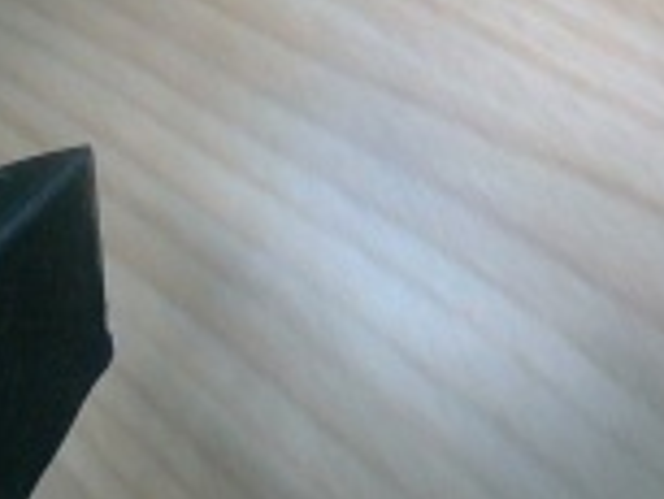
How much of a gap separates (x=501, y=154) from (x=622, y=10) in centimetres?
3.6

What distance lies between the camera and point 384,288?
0.131 meters

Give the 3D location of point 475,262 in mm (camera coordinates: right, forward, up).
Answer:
(20, 131, -2)

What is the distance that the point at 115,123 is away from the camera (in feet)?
0.484

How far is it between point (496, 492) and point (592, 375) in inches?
0.78

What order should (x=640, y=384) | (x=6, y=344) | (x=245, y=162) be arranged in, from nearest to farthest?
(x=6, y=344), (x=640, y=384), (x=245, y=162)

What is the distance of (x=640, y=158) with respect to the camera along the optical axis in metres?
0.137

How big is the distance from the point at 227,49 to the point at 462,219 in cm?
4.9

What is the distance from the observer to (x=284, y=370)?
0.127 m

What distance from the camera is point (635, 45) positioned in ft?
0.482

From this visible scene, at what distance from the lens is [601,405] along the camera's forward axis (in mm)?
121

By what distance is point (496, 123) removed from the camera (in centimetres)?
14.2

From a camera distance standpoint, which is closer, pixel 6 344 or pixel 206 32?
pixel 6 344

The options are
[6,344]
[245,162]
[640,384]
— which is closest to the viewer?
[6,344]

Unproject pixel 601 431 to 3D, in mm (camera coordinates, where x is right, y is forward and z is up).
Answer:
(34, 119, -23)

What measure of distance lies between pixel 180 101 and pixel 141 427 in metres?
0.052

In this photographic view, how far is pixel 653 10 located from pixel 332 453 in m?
0.088

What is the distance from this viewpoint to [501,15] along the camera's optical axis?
15.2cm

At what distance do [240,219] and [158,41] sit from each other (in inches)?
1.48

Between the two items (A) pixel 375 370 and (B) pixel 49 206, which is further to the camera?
(A) pixel 375 370

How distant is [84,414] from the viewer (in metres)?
0.126

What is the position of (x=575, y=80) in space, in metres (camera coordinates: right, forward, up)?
(0.038, 0.145, 0.027)

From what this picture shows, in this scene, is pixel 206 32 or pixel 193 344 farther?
pixel 206 32
